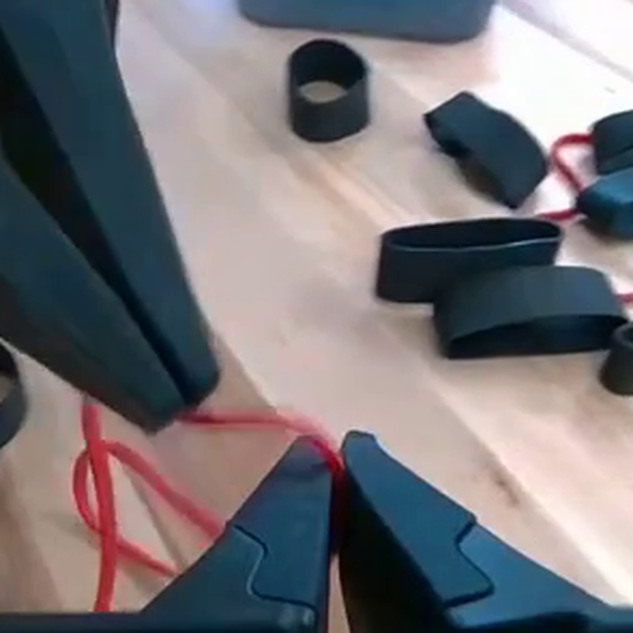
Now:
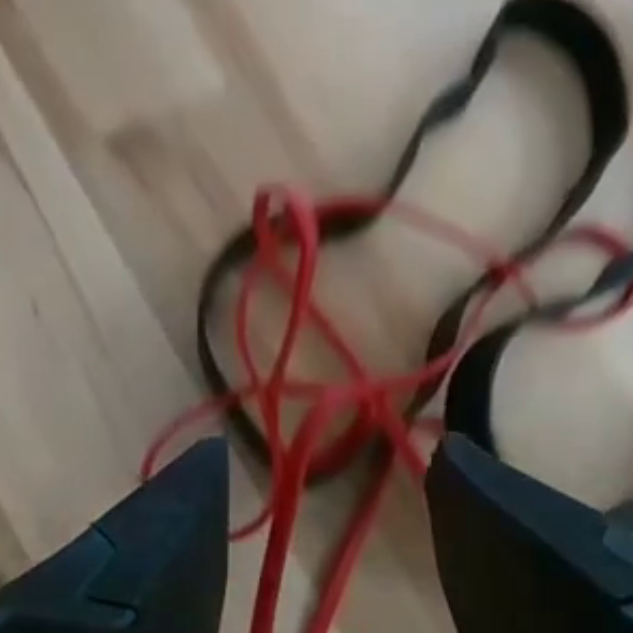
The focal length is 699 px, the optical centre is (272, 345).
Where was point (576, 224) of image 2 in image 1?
out of view
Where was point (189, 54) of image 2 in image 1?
out of view
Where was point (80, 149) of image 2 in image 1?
out of view
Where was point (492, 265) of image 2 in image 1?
out of view
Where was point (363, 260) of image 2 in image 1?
out of view
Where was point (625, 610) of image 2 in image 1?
on the gripper
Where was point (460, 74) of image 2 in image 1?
out of view
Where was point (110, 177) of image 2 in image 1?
out of view
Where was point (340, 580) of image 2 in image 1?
out of view
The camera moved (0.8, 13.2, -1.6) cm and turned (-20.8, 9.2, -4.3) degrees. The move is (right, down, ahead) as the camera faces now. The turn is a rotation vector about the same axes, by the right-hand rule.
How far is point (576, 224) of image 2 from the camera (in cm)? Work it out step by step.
In image 1: out of view, so can't triangulate
Estimated depth ~ 17.5 cm
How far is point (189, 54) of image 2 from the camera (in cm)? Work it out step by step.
In image 1: out of view, so can't triangulate
Estimated depth ~ 17.1 cm
